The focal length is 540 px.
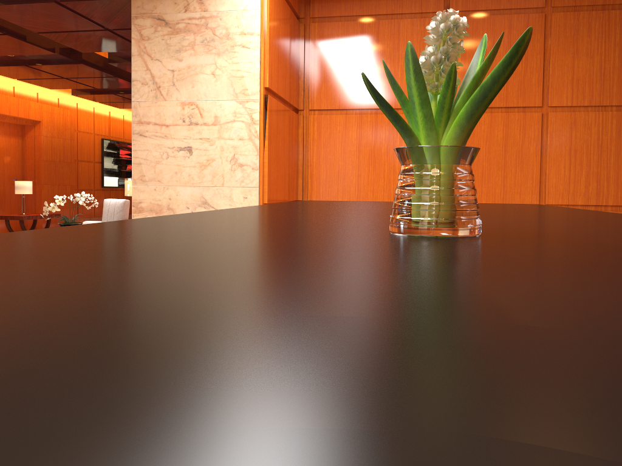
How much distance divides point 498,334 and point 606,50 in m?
4.88

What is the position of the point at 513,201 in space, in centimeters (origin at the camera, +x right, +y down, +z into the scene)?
(168, -8, 447)

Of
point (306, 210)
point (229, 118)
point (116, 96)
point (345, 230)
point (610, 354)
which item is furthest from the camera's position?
point (116, 96)

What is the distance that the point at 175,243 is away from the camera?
0.50 meters

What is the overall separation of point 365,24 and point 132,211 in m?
2.49

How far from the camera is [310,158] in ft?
15.6

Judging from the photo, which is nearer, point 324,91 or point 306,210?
point 306,210

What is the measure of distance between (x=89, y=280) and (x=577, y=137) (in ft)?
15.4

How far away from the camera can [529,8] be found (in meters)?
4.40

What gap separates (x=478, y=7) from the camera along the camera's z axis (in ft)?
14.6

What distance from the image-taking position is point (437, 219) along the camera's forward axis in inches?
23.2

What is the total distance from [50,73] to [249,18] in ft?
25.8

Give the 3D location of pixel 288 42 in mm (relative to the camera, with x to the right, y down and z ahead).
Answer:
(-181, -1346, 4273)

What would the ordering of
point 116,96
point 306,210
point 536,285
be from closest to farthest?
1. point 536,285
2. point 306,210
3. point 116,96

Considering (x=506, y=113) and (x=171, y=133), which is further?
(x=506, y=113)

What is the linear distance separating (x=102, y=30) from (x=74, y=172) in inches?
317

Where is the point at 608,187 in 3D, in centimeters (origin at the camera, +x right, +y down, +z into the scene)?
(239, -19, 433)

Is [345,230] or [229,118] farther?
[229,118]

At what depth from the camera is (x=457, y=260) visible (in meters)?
0.40

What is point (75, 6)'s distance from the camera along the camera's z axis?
6268 millimetres

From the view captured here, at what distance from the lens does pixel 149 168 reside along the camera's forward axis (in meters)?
3.83

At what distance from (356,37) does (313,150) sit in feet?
3.40

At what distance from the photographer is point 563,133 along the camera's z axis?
437 cm
